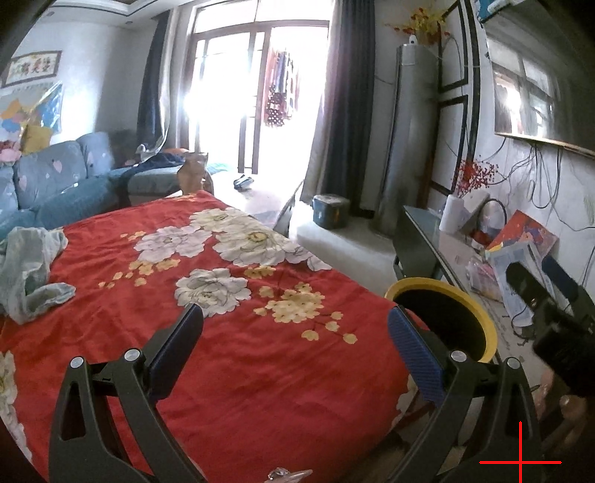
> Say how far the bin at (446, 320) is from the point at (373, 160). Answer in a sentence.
The distance separating the bin at (446, 320) and the point at (373, 160) is roughly 1.85 meters.
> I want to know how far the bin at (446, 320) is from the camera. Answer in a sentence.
The camera sees the bin at (446, 320) at a depth of 0.44 meters.
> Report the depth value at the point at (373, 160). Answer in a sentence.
The depth of the point at (373, 160) is 1.97 meters.
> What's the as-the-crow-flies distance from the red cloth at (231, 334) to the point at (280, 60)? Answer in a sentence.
The distance of the red cloth at (231, 334) from the point at (280, 60) is about 3.07 meters.
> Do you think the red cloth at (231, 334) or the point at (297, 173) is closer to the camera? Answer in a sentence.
Comparing how far the red cloth at (231, 334) and the point at (297, 173) are from the camera, the nearer is the red cloth at (231, 334).
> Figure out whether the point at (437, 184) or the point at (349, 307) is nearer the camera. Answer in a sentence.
Comparing the point at (349, 307) with the point at (437, 184), the nearer to the camera is the point at (349, 307).
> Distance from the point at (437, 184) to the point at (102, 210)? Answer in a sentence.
Going straight from the point at (102, 210) to the point at (437, 184) covers 2.81 meters.
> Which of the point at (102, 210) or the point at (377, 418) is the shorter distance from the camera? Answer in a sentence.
When the point at (102, 210) and the point at (377, 418) are compared by distance to the camera, the closer is the point at (377, 418).
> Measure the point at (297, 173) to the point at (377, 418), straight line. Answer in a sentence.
As the crow flies, the point at (297, 173) to the point at (377, 418) is 2.56 meters.
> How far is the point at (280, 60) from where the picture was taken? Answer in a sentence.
From the viewpoint of this photo, the point at (280, 60) is 2.16 meters away.
